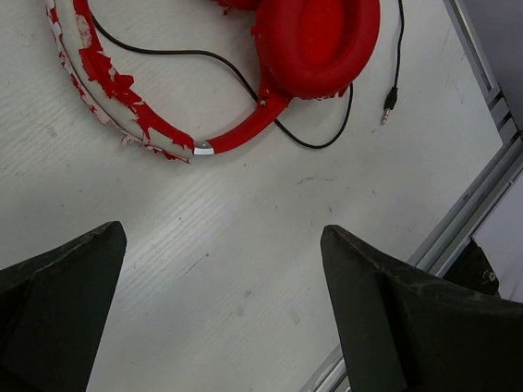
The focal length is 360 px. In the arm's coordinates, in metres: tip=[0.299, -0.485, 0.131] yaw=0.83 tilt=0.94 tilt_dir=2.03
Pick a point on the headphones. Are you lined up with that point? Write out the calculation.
Headphones: at (318, 12)
Going straight down, the gripper lands at: (156, 210)
Error right in the image: about 0.092 m
Error up in the image: about 0.129 m
Image right, in the arm's axes = (cos(yaw), sin(yaw)) = (cos(0.83), sin(0.83)) = (0.675, 0.738)
Image up, in the arm's axes = (-sin(yaw), cos(yaw)) = (-0.738, 0.675)
Move = error right * image right + error up * image up = 0.092 * (0.675, 0.738) + 0.129 * (-0.738, 0.675) = (-0.033, 0.155) m
Goal = tip + move = (0.299, -0.485) + (-0.033, 0.155) = (0.266, -0.330) m
Length of the move = sqrt((-0.033)^2 + 0.155^2) = 0.158 m
Lined up (within 0.02 m)? 0.158 >= 0.02, so no
